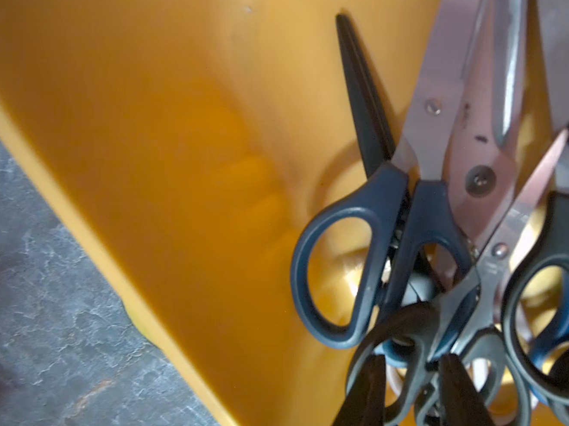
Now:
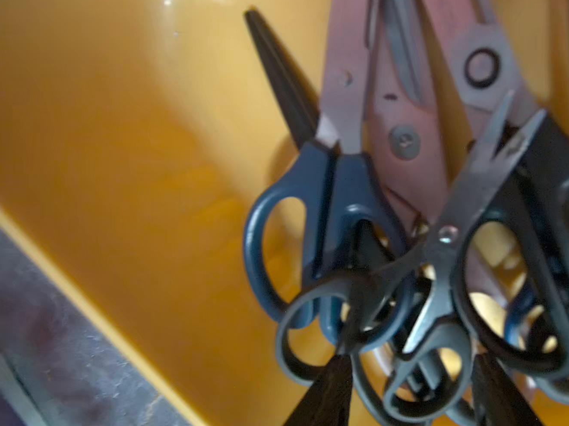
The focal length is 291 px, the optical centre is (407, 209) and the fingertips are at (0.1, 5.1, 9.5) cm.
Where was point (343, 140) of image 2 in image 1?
[422, 165]
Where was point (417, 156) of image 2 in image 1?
[489, 194]
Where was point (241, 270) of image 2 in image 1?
[285, 277]
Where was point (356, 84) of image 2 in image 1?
[445, 115]
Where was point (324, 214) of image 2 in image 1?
[394, 239]
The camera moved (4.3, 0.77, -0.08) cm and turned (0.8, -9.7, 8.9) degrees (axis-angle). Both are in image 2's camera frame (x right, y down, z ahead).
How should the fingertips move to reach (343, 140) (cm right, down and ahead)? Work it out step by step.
Same point in image 1: (422, 165)
Lens distortion: small
Corrected for the turn = (422, 165) rotated by (-0.8, 9.7, -8.9) degrees = (465, 163)
Parallax in x = 465 - 343 = 122 px
Pixels from centre = 465 - 407 = 58 px
Depth = (focal length × move right - pixels from centre × move ahead) / parallax = (291 × 4.3 - 58 × (-0.08)) / 122 = (1251.3 - (-4.64)) / 122 = 1255.94 / 122 = 10.3 cm
Right of the camera ≈ -2.2 cm
Down from the camera ≈ -2.2 cm
Offset = (right, down, depth) - fingertips = (-2.2, -2.2, 10.3) - (0.1, 5.1, 9.5) = (-2.3, -7.3, 0.8) cm
Between the fingers? no
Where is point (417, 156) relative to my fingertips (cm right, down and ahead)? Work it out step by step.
Same point in image 1: (489, 194)
Lens distortion: small
Corrected for the turn = (489, 194) rotated by (-0.8, 9.7, -8.9) degrees = (542, 180)
Parallax in x = 542 - 417 = 125 px
Pixels from centre = 542 - 407 = 135 px
Depth = (focal length × move right - pixels from centre × move ahead) / parallax = (291 × 4.3 - 135 × (-0.08)) / 125 = (1251.3 - (-10.8)) / 125 = 1262.1 / 125 = 10.1 cm
Right of the camera = (x - centre x) × depth / focal length = (417 - 407) × 10.1 / 291 = 0.3 cm
Down from the camera = (y - centre y) × depth / focal length = (156 - 209) × 10.1 / 291 = -1.8 cm
Offset = (right, down, depth) - fingertips = (0.3, -1.8, 10.1) - (0.1, 5.1, 9.5) = (0.2, -6.9, 0.6) cm
Between the fingers? no
